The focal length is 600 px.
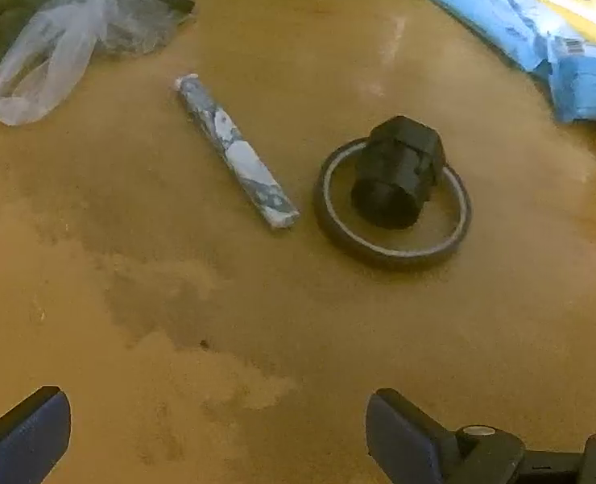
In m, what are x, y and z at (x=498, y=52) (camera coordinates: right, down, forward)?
(0.159, -0.147, 0.436)

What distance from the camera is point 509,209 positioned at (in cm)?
34.8

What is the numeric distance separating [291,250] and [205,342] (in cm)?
6.7

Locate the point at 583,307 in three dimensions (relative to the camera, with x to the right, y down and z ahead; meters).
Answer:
(0.167, 0.036, 0.319)

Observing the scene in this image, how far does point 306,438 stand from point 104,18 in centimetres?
28.2

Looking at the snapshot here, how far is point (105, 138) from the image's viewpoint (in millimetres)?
328

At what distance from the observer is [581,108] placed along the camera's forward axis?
15.31 inches

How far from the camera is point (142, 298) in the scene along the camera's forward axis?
279 mm

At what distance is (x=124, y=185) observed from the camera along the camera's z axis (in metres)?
0.313

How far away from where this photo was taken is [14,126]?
32.4 cm

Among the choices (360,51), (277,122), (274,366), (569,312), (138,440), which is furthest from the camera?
(360,51)

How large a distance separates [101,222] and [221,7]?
0.665 feet

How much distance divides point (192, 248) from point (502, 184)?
19.5 centimetres

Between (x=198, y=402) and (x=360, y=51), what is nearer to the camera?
(x=198, y=402)

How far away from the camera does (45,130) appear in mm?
325

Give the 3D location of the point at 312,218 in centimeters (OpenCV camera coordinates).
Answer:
(0.8, -1.2, 32.0)

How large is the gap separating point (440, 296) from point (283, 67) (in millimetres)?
182

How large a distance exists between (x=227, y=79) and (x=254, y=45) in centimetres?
4.1

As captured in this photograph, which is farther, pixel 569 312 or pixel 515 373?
pixel 569 312

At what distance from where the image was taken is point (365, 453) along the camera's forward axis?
25.6 cm

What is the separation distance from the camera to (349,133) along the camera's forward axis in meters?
0.360

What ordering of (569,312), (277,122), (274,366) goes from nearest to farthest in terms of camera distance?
(274,366)
(569,312)
(277,122)

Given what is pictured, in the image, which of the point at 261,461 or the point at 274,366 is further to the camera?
the point at 274,366
